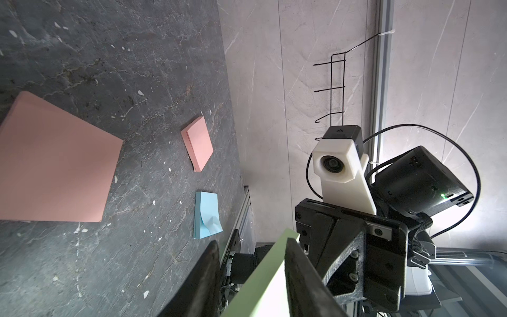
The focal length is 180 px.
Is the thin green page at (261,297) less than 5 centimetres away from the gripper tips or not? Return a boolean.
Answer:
True
